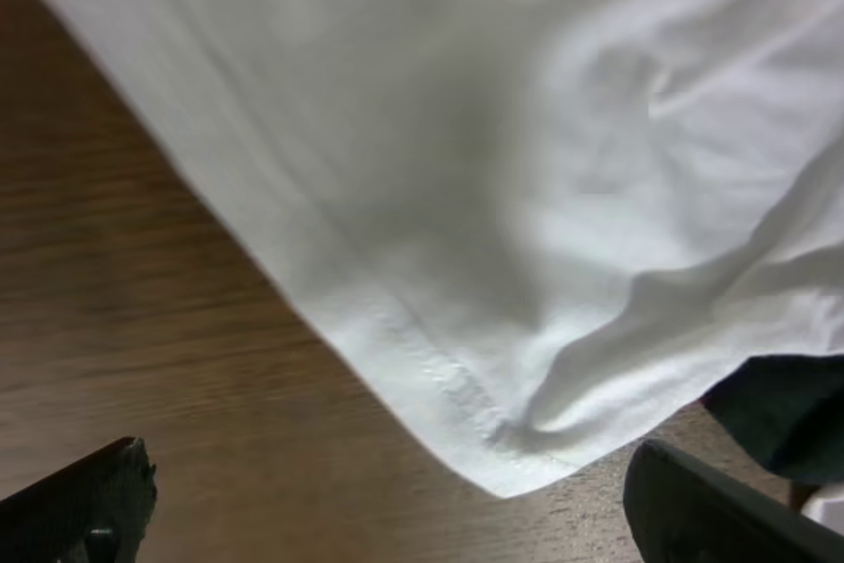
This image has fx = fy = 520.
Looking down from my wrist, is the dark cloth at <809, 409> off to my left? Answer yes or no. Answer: No.
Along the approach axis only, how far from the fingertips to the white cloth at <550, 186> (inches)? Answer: 1.7
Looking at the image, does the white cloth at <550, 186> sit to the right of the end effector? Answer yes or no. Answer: Yes.
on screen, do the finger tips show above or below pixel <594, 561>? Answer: Above.
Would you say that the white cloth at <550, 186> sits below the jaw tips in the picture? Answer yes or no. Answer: No.
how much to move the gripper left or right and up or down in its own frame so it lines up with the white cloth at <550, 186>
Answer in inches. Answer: right 1.4; up 1.6
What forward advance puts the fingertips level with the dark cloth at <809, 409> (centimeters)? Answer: 3.2
